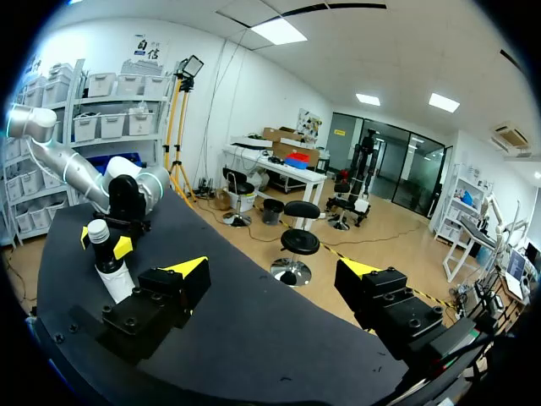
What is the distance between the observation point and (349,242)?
6.646 feet

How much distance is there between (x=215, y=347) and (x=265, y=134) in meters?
3.016

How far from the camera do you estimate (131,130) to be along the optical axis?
1164 mm

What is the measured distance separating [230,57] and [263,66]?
0.668 m

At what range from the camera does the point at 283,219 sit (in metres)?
2.309

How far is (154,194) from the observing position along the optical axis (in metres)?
0.370

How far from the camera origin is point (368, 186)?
8.451 ft

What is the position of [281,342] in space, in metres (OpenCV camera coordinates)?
(0.011, 0.268, 0.260)

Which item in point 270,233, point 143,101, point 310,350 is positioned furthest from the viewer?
point 270,233

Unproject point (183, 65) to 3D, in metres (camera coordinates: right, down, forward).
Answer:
(-0.836, -1.248, 1.112)

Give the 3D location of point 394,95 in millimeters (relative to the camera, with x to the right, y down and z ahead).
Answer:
(2197, -1964, 2293)

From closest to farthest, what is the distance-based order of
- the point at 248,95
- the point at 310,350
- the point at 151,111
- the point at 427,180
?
the point at 310,350 → the point at 151,111 → the point at 248,95 → the point at 427,180

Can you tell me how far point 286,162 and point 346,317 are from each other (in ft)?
5.579

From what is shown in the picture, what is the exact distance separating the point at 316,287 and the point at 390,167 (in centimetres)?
391.6

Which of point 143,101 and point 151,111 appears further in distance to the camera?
point 151,111

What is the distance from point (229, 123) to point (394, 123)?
391.3 centimetres

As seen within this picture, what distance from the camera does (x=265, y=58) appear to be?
232.8cm

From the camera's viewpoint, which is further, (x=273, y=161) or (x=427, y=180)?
(x=427, y=180)

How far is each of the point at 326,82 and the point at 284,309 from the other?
152.43 inches

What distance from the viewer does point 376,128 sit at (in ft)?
12.543

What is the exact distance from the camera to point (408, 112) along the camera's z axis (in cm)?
266.6

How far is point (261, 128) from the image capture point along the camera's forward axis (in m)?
2.965
